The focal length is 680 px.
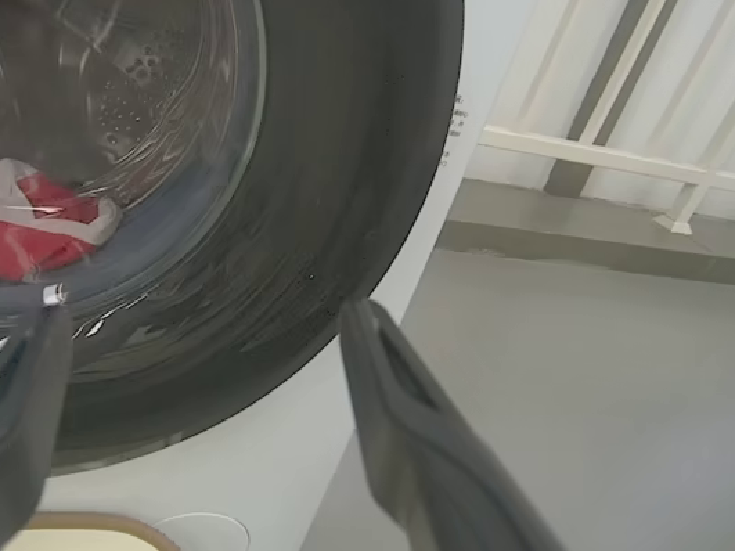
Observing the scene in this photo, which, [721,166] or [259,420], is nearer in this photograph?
[259,420]

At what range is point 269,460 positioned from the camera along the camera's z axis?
1.720ft

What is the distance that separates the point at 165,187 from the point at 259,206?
0.080 metres

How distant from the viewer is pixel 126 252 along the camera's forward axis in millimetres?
408

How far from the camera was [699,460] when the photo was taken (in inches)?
43.75

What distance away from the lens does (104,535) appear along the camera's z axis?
0.484 meters

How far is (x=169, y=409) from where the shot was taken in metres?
0.399

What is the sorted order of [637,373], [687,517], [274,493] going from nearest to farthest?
[274,493]
[687,517]
[637,373]

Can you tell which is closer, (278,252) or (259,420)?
(278,252)

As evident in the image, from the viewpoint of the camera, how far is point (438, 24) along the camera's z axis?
1.061 feet

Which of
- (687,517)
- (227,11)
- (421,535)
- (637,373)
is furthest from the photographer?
(637,373)

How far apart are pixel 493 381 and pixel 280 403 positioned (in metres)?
0.682

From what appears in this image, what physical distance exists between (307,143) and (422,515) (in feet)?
0.975

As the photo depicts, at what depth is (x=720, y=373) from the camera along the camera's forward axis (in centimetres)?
137.9

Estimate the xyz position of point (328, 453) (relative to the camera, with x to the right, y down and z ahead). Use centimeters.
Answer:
(-3.1, 14.0, 54.2)

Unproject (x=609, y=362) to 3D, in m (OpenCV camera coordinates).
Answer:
(0.414, 0.150, 1.287)

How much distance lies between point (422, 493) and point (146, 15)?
0.358 m

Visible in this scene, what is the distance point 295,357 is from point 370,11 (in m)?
0.199

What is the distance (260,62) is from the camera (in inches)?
13.30

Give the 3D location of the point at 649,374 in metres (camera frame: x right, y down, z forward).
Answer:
(0.483, 0.172, 1.297)

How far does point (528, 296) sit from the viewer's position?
1417mm

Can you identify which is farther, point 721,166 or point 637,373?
point 721,166

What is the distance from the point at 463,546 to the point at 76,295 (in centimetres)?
37.7
